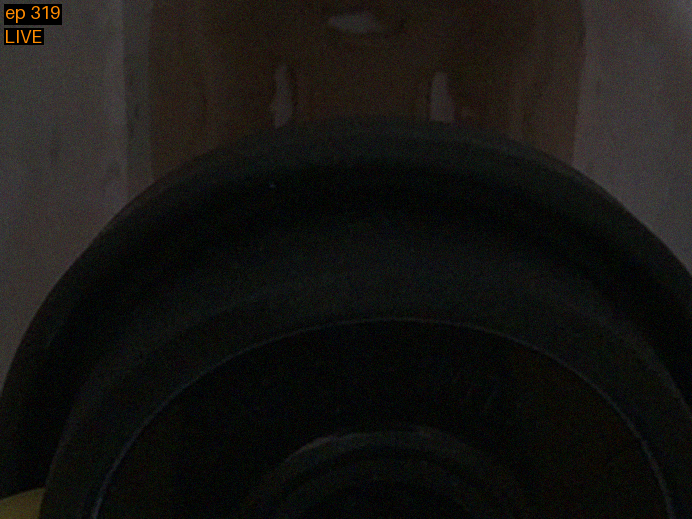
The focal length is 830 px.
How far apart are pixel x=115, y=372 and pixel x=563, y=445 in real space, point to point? They're about 0.041 m apart.
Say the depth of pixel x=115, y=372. Roughly 0.074 m from the viewpoint.
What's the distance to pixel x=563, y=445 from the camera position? Roughly 0.075 m.
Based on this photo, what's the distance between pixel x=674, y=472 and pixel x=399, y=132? They're about 0.042 m apart.
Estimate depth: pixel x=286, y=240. I'd say 0.080 m.
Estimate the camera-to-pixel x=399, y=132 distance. Close to 0.085 m.
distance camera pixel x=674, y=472 Its depth is about 0.075 m.
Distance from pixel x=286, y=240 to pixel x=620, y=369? ~0.033 m
